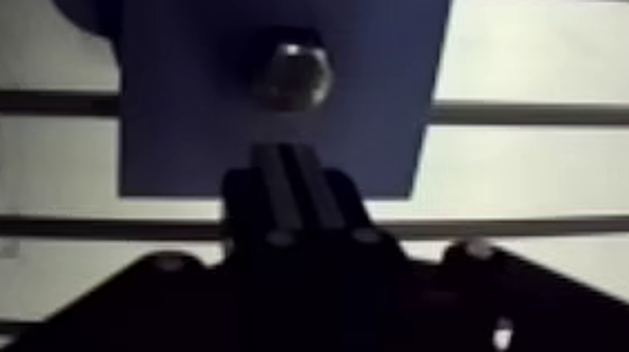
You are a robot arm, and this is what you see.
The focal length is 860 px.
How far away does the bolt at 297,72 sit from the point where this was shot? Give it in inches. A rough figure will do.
Approximately 7 inches.
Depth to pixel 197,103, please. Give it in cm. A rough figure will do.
The camera is 19 centimetres from pixel 197,103.
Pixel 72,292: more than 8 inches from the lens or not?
yes
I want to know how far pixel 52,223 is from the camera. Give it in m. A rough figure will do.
It's about 0.29 metres away.
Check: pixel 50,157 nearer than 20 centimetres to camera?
no
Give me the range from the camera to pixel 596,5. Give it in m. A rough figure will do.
Approximately 0.28 metres.
